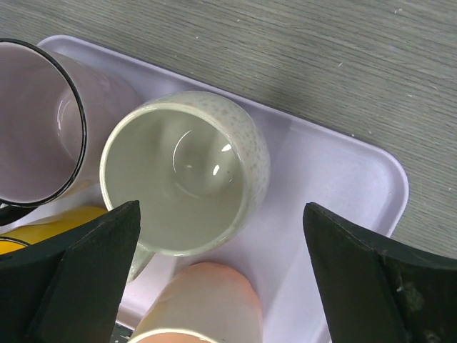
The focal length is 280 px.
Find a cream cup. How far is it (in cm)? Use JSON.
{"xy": [182, 171], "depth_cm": 21.7}
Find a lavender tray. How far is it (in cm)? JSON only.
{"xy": [328, 168], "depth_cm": 20.9}
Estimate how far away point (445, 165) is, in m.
0.197
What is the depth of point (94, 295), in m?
0.099
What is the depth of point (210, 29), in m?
0.207
